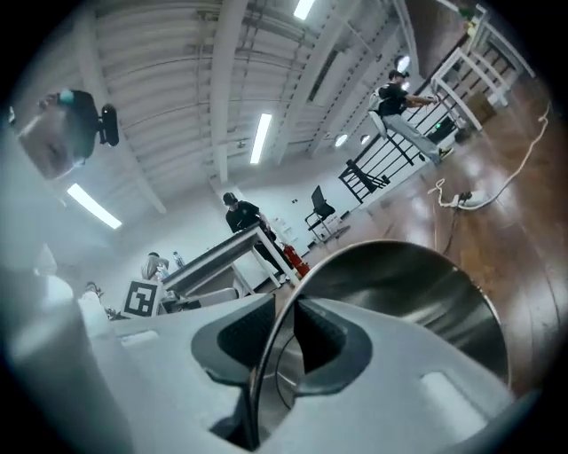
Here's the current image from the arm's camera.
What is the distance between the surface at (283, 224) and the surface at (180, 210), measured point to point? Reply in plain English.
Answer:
Estimated: 2.55 m.
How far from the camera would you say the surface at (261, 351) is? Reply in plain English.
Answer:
Somewhere near 0.08 m.
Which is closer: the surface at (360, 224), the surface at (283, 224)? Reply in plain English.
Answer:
The surface at (360, 224) is nearer the lens.
